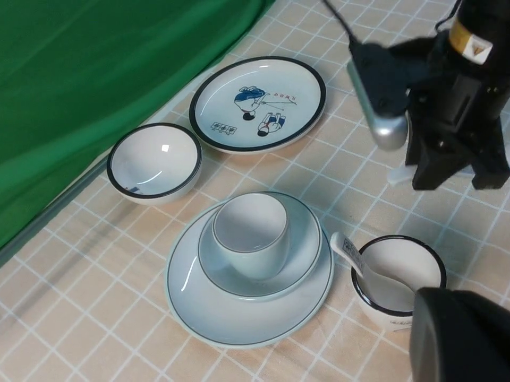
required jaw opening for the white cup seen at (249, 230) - 0.069 m
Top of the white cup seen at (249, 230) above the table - 0.089 m
